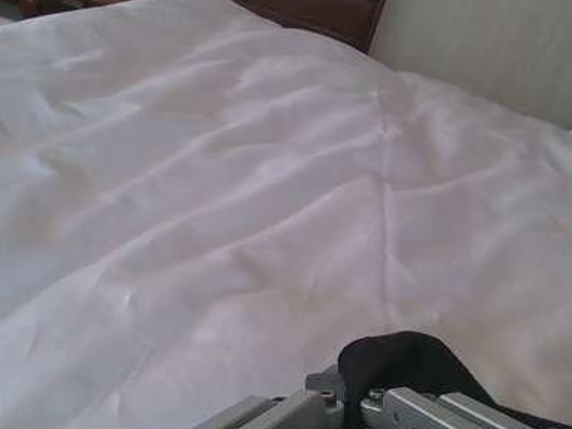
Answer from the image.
camera distance the spot at x=194, y=164 minus the spot at x=164, y=356: 23.6cm
camera distance the spot at x=469, y=2 minus the spot at x=100, y=85: 251.7cm
camera distance the spot at x=471, y=35 minus the spot at x=45, y=318: 289.4cm
